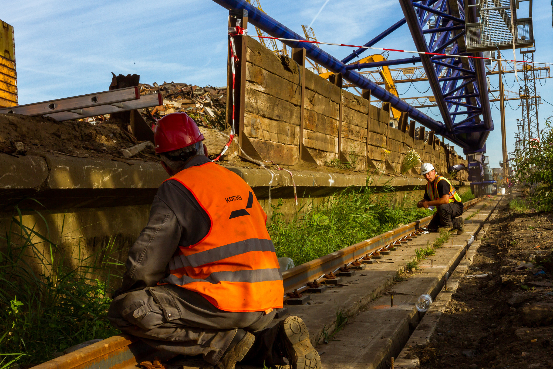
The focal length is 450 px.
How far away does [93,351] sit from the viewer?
229 centimetres

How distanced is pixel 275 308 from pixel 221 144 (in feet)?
12.6

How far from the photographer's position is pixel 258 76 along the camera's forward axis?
22.3 ft

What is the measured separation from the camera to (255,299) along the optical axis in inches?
97.0

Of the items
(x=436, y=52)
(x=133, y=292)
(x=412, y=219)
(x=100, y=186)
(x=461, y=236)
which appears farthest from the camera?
(x=436, y=52)

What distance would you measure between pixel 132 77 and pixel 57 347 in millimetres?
3464

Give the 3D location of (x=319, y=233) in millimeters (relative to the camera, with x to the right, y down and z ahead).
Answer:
(650, 734, 6781)

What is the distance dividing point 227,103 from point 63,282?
3.71m

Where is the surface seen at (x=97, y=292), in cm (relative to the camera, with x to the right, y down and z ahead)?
(-137, 82, 343)

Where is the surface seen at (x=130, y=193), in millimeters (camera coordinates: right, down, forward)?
(-1333, 86, 4102)

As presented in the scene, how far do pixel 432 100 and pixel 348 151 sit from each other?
53.5 meters

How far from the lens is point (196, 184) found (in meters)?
2.40

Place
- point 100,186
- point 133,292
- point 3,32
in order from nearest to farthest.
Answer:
point 133,292
point 100,186
point 3,32

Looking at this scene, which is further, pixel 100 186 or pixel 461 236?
pixel 461 236

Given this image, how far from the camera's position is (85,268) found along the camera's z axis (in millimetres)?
3758

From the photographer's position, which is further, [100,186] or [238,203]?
[100,186]

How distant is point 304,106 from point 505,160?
1416 inches

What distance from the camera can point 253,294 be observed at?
2455 millimetres

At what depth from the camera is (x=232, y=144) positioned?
20.9 feet

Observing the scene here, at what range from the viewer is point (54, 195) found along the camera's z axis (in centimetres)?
340

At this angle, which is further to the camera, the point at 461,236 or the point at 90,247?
the point at 461,236

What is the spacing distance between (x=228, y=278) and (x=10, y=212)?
1922mm

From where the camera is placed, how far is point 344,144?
10.4 m
